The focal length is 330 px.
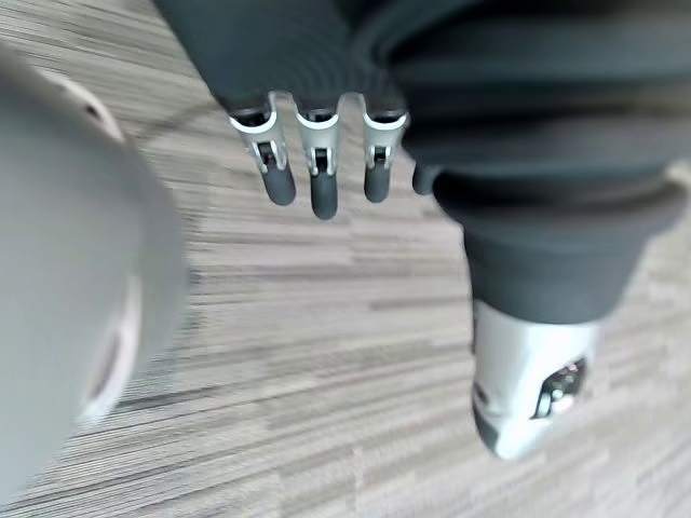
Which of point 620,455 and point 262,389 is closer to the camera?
point 262,389

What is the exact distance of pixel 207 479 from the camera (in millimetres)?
548

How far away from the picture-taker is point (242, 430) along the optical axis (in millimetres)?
580

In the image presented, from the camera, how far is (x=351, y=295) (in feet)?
2.323

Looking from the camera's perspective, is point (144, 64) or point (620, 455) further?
point (620, 455)

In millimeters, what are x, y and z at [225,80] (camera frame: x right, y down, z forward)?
(-26, -38, 67)

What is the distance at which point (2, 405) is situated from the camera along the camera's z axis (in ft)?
0.299

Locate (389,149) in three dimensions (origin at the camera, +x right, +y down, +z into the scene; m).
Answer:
(0.017, -0.061, 0.169)

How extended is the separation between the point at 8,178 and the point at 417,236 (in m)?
0.764

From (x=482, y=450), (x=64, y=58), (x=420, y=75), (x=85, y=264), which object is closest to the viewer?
(x=420, y=75)

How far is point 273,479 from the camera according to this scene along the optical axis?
0.607 meters

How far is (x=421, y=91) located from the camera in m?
0.055

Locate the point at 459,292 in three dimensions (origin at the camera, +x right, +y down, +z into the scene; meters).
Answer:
(0.278, 0.067, 0.880)

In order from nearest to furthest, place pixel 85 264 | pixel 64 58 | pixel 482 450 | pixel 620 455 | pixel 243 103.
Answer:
pixel 243 103 < pixel 85 264 < pixel 64 58 < pixel 482 450 < pixel 620 455

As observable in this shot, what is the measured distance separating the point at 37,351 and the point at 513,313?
151mm

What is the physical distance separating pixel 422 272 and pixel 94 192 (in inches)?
29.42

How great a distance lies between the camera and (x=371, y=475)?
72.0 centimetres

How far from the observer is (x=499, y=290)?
76 mm

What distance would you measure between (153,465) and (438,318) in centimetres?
64.5

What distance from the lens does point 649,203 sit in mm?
53

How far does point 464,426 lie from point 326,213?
0.859 meters

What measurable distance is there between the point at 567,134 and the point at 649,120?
1.0cm
